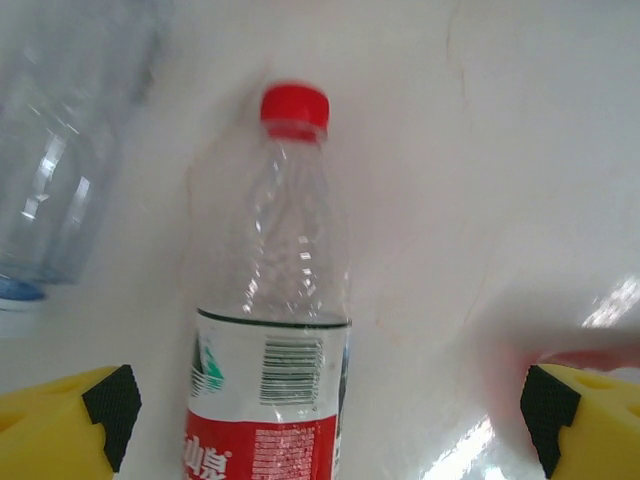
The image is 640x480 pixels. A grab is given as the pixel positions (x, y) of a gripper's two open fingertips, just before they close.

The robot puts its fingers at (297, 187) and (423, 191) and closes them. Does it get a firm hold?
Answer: No

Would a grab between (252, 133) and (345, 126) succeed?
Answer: Yes

